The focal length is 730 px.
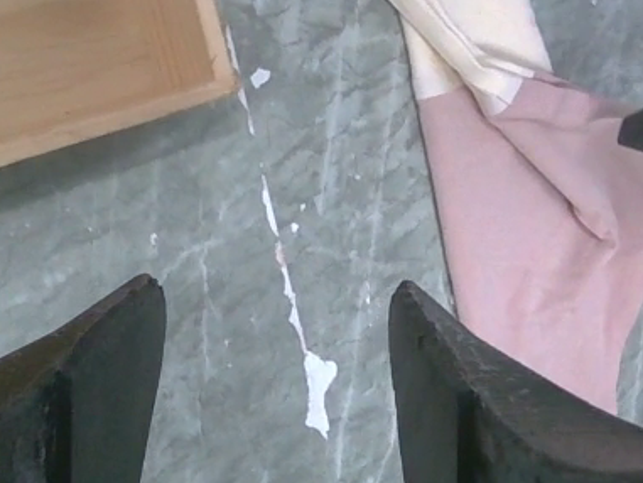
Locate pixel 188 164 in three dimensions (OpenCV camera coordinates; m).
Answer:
(-0.049, -0.028, 0.265)

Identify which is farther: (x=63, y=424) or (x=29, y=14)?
(x=29, y=14)

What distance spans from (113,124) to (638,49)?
12.45 inches

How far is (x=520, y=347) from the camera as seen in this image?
0.374 metres

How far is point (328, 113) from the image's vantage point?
0.967 ft

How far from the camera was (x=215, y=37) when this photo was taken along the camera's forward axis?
211 millimetres

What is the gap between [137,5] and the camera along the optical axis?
0.791ft

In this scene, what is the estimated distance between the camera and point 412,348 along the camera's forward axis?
0.381ft

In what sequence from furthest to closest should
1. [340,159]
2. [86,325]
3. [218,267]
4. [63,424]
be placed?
[340,159]
[218,267]
[86,325]
[63,424]

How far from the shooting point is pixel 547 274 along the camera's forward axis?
37.4 cm

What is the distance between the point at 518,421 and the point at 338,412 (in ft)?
0.802

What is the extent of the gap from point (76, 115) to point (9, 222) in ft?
0.134

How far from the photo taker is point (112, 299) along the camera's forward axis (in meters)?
0.127

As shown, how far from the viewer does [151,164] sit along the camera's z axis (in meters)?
0.257

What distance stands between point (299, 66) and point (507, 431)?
0.230 meters

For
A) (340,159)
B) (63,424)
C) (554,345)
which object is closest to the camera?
(63,424)

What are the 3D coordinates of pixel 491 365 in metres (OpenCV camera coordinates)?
(0.023, 0.016, 0.099)

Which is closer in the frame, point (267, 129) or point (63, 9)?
point (63, 9)

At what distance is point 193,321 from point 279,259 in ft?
0.139

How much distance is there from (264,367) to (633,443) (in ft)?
0.760

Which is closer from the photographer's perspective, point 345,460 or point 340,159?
point 340,159

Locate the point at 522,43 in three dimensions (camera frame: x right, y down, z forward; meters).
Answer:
(0.092, -0.091, 0.331)

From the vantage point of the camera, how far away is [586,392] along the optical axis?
0.405 m
